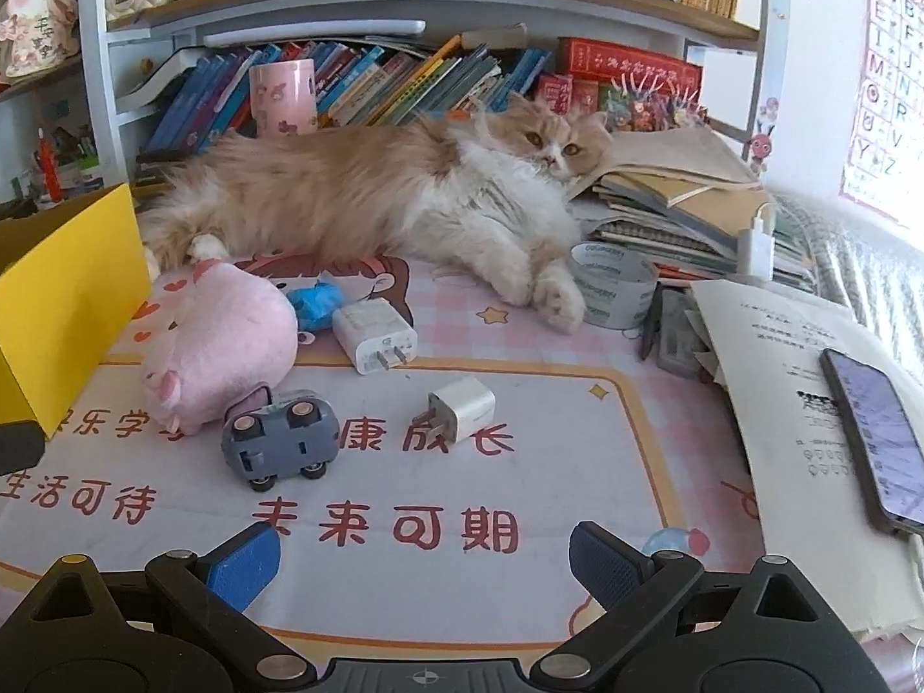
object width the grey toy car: 6.2cm
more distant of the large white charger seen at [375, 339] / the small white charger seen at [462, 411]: the large white charger
